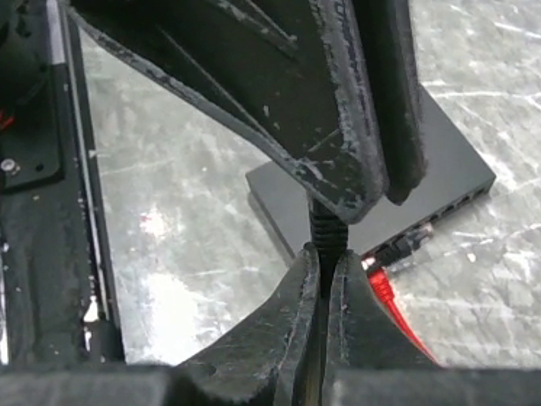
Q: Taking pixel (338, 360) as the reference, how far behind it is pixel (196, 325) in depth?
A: 332 millimetres.
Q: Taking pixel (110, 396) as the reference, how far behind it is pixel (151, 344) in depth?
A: 374 millimetres.
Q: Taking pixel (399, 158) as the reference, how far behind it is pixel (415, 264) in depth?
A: 282 millimetres.
